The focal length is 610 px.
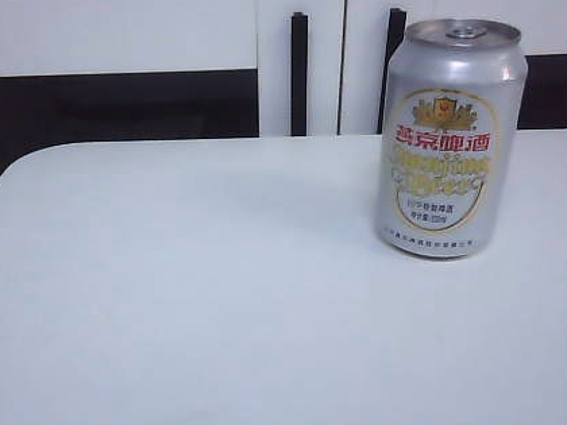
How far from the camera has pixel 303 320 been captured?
0.975 ft

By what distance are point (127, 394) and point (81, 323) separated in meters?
0.06

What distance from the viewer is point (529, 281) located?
0.33 meters

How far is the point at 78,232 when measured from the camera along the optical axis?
368 mm

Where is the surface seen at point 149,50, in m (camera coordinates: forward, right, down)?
(0.497, -0.109, -0.131)

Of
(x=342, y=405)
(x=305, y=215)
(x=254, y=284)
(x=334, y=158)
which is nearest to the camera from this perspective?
(x=342, y=405)

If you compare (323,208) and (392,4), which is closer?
(323,208)

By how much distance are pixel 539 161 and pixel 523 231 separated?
4.19 inches

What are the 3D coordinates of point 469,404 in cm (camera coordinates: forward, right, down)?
(25.1, 7.5, 7.8)

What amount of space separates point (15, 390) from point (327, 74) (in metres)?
0.36

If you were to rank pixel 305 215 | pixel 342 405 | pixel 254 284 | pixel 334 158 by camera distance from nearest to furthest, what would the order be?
1. pixel 342 405
2. pixel 254 284
3. pixel 305 215
4. pixel 334 158

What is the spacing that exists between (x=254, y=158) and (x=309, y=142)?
5.1cm

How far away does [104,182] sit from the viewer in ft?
1.40

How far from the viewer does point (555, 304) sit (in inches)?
12.15

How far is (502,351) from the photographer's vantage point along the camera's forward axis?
27.9 centimetres

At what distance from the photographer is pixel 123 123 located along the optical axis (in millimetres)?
526

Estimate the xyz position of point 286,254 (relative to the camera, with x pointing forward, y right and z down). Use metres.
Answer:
(0.348, 0.002, 0.024)

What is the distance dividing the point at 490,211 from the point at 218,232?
15.4cm

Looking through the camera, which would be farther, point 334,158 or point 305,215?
point 334,158

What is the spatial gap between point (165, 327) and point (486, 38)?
0.20 m

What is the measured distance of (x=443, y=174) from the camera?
1.018 ft

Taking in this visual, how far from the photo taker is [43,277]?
328 millimetres

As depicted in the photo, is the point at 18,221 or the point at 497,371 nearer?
the point at 497,371
